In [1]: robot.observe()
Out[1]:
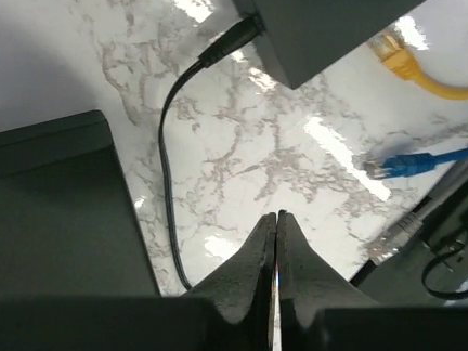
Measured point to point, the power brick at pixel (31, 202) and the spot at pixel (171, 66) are 2.9 inches apart.
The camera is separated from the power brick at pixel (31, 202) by 5.6 inches.
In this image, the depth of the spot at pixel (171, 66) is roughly 7.0 inches.
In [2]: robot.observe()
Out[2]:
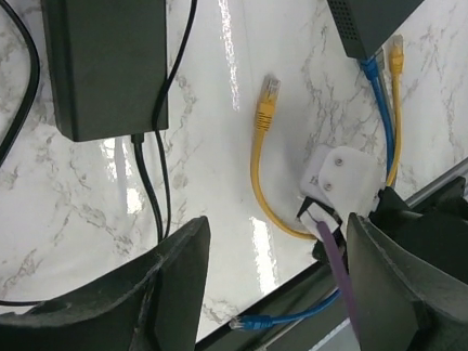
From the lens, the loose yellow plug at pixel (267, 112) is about 13.7 inches away.
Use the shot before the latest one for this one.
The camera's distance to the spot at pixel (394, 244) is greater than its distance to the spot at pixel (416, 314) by 9.7 inches.
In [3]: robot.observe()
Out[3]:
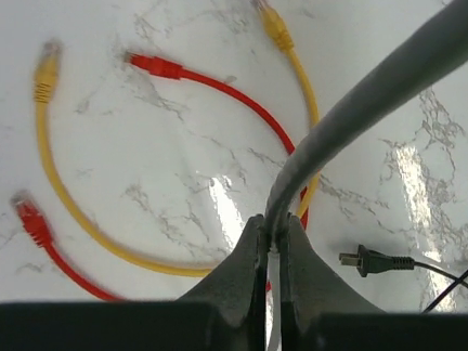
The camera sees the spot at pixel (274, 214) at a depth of 4.6 inches.
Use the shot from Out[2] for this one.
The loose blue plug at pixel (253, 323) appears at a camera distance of 16.8 inches.
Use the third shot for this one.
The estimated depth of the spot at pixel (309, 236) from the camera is 13.2 inches.
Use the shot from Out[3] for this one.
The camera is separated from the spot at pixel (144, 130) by 13.0 inches.
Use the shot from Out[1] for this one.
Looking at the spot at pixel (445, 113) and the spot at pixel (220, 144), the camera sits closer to the spot at pixel (220, 144).
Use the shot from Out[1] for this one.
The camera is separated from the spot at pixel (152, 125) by 7.3 inches.
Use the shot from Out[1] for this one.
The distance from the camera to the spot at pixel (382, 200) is 10.5 inches.
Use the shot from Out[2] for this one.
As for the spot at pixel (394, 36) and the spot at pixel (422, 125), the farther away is the spot at pixel (422, 125).
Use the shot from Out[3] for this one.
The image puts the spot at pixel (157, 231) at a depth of 13.5 inches.
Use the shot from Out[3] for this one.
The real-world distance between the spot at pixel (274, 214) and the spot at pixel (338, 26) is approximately 9.3 inches.
